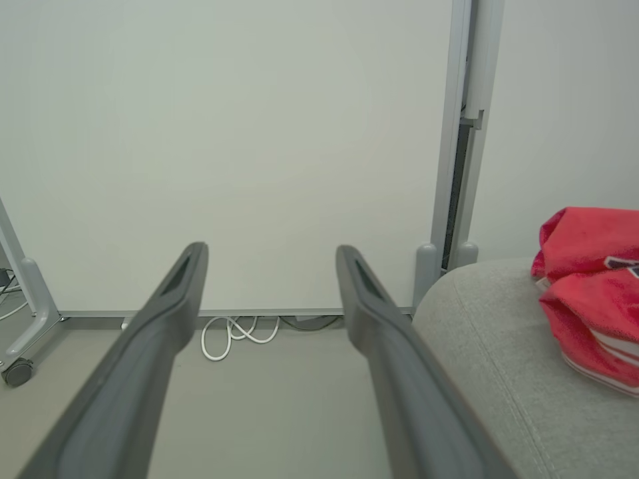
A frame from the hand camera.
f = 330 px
Could you tell me how far apart the spot at (607, 112) and the spot at (242, 296) really are, in m?
Approx. 0.786 m
Kindly provide the distance between the spot at (115, 280) and the spot at (632, 193). Answer in m.
Approx. 1.113 m
What's the camera depth reading for the spot at (507, 159), in m?
Approx. 0.644 m
In three-dimensional space, how far apart are the spot at (315, 158) and the spot at (507, 159), in m?
Approx. 0.354 m
Distance of the spot at (242, 296) from the lens, in m?
Approx. 0.772 m
Camera distance of the spot at (632, 193), in m?
Approx. 0.668 m
At what distance from the camera does the spot at (115, 280) appear, in m?
Approx. 0.748 m
